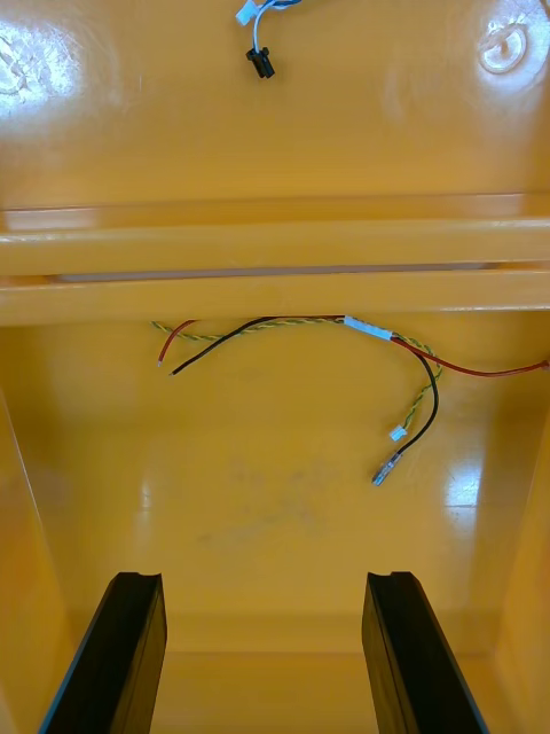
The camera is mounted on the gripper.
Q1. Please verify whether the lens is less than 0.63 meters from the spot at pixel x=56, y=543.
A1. Yes

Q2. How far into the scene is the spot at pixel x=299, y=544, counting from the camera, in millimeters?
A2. Approx. 284 millimeters

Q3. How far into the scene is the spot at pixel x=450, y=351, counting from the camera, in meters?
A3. Approx. 0.234 meters

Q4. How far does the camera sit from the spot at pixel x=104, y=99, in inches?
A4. Approx. 7.6 inches

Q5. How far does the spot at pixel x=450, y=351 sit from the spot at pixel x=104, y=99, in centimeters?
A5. Approx. 20.1 centimeters

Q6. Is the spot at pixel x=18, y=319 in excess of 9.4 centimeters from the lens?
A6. Yes

